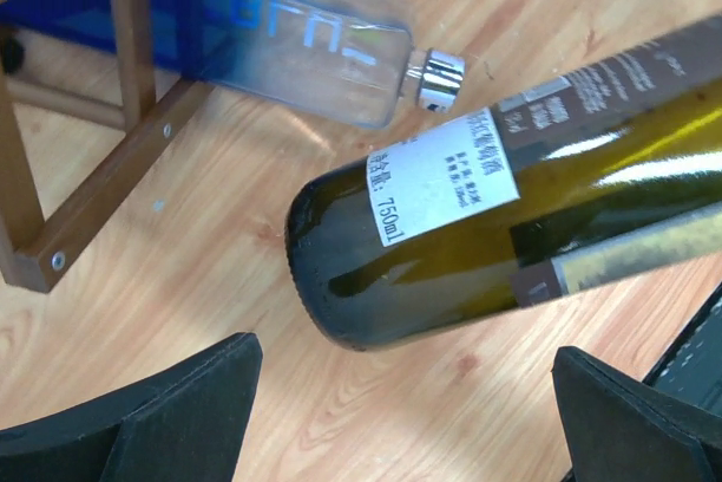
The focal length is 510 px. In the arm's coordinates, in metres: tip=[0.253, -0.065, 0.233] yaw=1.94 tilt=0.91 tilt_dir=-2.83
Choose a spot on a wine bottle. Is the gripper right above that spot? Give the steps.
Wine bottle: at (716, 136)
Spot straight below the gripper: (399, 344)
Error right in the image ≈ 0.081 m
Error up in the image ≈ 0.061 m
Image right, in the arm's axes = (cos(yaw), sin(yaw)) = (cos(1.94), sin(1.94)) = (-0.361, 0.933)
Image up, in the arm's axes = (-sin(yaw), cos(yaw)) = (-0.933, -0.361)
Move = error right × image right + error up × image up = 0.081 × (-0.361, 0.933) + 0.061 × (-0.933, -0.361) = (-0.086, 0.054) m
New position = tip + move = (0.253, -0.065) + (-0.086, 0.054) = (0.167, -0.011) m
Distance to move = √((-0.086)² + 0.054²) = 0.102 m
Lined up (within 0.02 m)? 0.102 ≥ 0.02, so no
